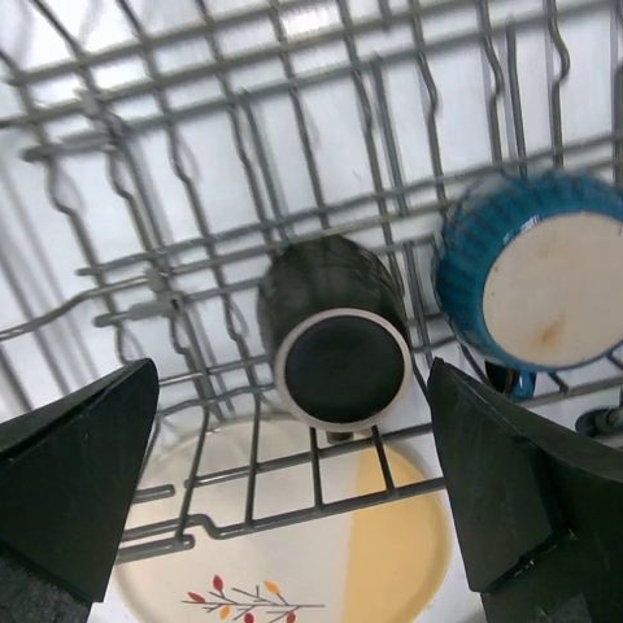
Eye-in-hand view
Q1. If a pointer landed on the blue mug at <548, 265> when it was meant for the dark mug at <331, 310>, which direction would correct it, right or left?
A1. left

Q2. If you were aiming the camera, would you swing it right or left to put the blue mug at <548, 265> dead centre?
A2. right

